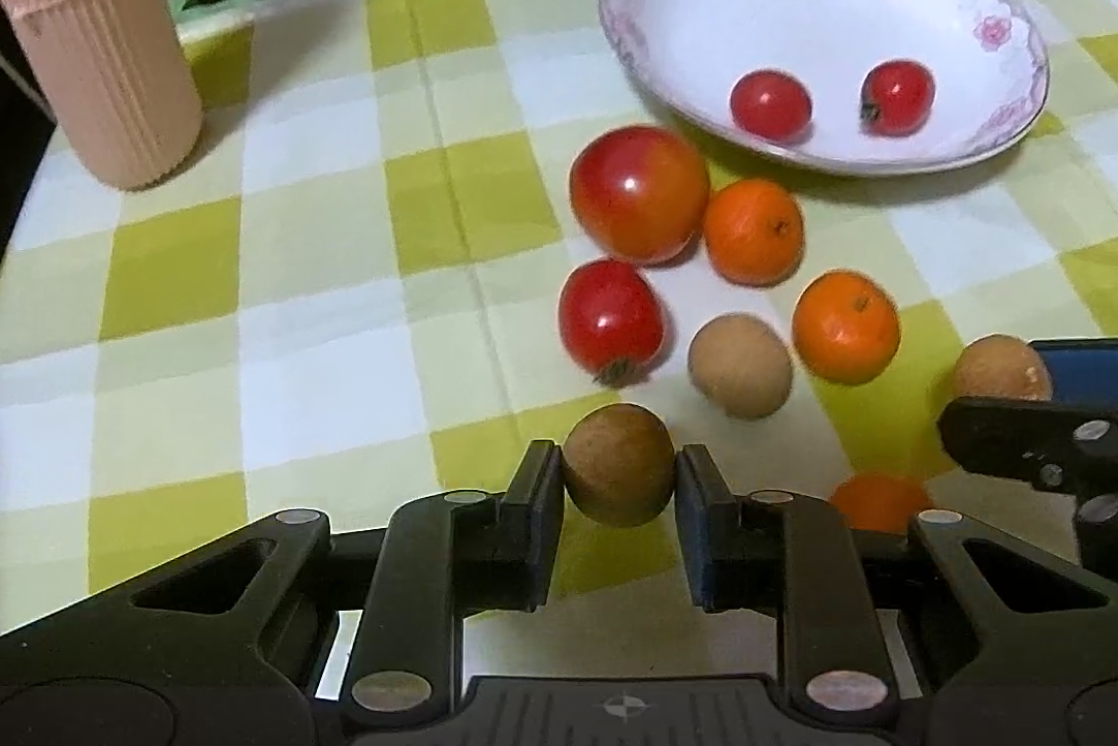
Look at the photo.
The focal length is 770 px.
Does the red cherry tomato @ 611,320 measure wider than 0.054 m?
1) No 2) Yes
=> 1
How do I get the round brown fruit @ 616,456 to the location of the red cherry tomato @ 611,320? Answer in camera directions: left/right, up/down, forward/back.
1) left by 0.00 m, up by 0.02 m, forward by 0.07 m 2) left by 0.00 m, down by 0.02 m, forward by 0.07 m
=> 1
